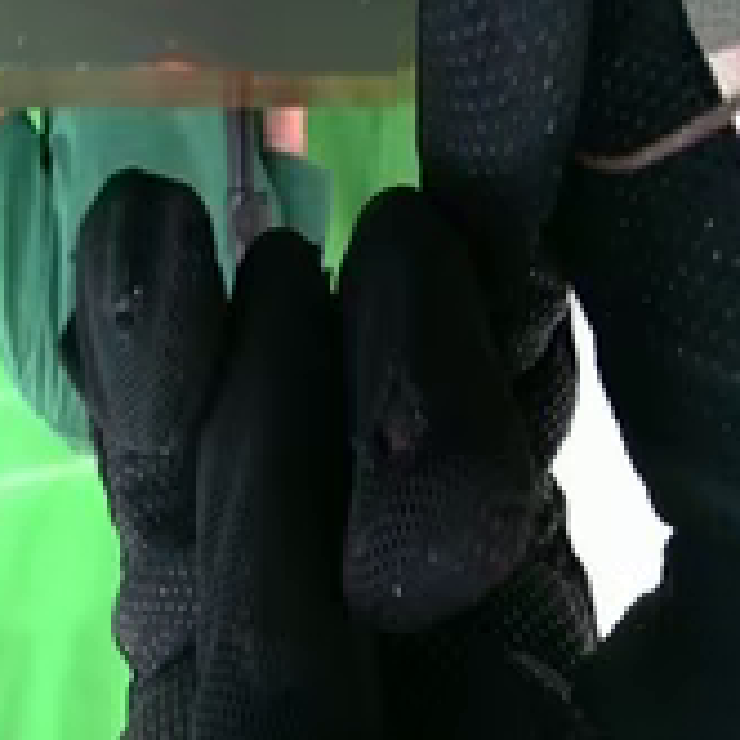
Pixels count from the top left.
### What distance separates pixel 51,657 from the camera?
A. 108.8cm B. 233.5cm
A

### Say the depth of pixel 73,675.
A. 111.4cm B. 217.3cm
A

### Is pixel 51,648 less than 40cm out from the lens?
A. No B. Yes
A

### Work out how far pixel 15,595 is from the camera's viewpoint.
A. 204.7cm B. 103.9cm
B

